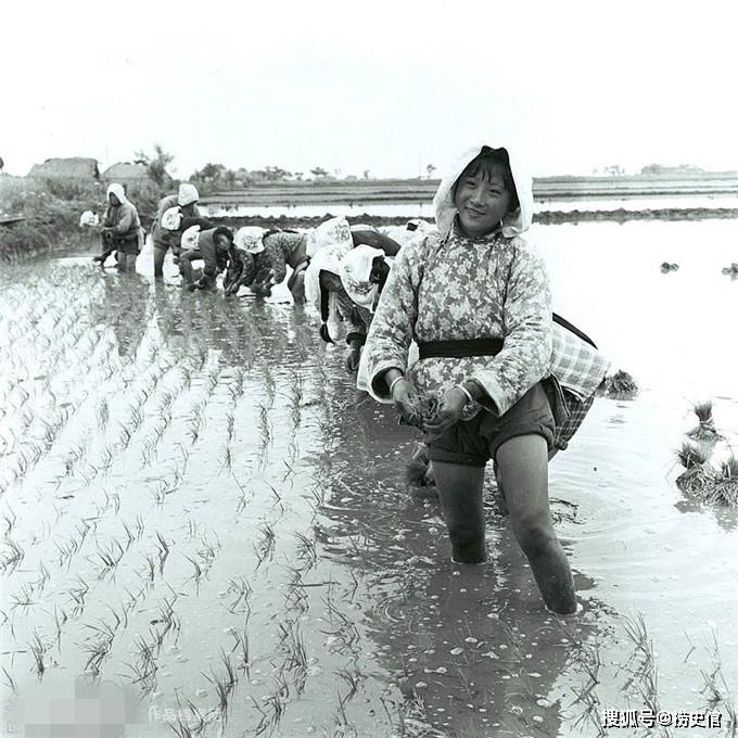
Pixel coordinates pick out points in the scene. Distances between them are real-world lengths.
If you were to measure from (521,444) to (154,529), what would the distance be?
70.3 inches

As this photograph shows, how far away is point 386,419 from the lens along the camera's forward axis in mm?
5555

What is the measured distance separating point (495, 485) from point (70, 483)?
6.90 ft

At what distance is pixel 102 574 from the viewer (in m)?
3.35

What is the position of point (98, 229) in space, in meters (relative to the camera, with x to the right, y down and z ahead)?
(-6.51, -3.35, 21.23)

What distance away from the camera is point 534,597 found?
10.1ft

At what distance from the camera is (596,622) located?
2.90m

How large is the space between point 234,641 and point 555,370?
4.80 ft

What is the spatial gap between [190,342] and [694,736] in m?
6.62

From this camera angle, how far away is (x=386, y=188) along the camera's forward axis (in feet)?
142

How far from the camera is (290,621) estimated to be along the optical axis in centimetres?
297

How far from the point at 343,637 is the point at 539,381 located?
106 centimetres

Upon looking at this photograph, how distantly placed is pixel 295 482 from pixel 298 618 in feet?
4.72

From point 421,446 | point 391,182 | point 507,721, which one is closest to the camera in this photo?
point 507,721

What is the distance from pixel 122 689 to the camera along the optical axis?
8.44 ft

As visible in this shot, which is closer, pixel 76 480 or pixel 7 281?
pixel 76 480

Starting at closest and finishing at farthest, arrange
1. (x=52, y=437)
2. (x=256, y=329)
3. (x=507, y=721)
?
1. (x=507, y=721)
2. (x=52, y=437)
3. (x=256, y=329)

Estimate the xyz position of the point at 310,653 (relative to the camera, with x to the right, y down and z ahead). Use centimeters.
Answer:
(-18, 89, 275)

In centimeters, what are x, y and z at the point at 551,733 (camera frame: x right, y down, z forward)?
(48, 95, 232)

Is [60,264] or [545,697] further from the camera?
[60,264]

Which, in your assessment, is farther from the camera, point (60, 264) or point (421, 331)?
point (60, 264)

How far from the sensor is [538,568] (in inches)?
111

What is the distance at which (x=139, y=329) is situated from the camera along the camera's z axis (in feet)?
29.5
